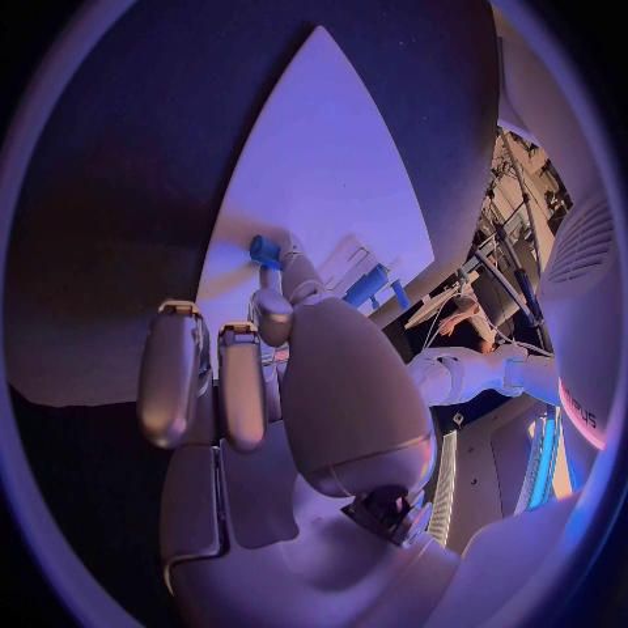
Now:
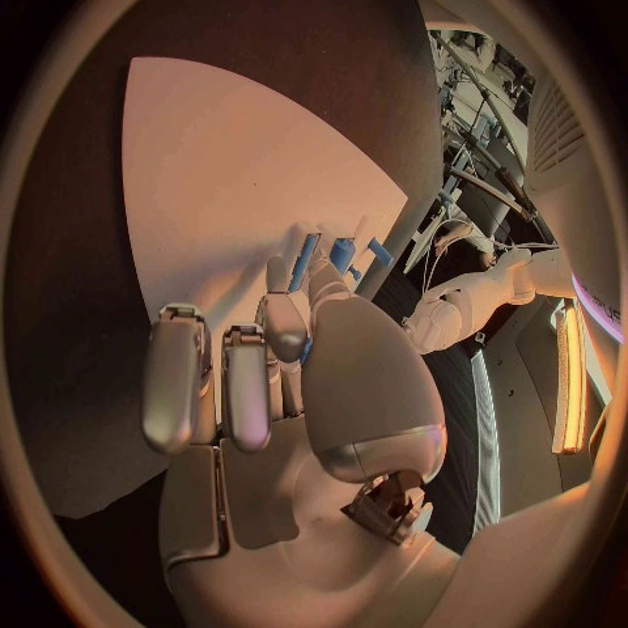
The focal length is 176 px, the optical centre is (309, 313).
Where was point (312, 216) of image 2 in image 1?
[366, 235]
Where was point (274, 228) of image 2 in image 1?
[339, 227]
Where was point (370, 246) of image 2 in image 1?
[393, 285]
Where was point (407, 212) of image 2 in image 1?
[429, 272]
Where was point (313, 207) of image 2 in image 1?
[370, 228]
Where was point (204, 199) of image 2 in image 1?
[309, 171]
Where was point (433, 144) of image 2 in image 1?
[470, 222]
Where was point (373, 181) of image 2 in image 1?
[416, 231]
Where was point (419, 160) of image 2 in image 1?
[454, 231]
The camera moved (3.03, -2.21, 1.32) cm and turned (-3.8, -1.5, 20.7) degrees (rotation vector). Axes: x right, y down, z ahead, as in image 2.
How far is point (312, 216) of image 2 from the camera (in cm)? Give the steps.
Same point in image 1: (366, 235)
Lens distortion: too large to triangulate
Depth by eye ≈ 14.2 cm
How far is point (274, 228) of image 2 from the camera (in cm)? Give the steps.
Same point in image 1: (339, 227)
Lens distortion: too large to triangulate
Depth by eye ≈ 12.0 cm
